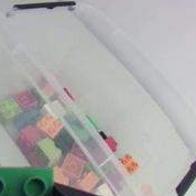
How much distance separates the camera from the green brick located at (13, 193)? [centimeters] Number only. 8.8
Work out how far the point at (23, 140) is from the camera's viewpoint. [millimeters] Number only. 339
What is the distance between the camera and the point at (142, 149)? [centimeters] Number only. 38.2
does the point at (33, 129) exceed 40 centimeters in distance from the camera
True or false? false
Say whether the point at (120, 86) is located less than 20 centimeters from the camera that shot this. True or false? false
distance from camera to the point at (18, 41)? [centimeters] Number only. 24.8
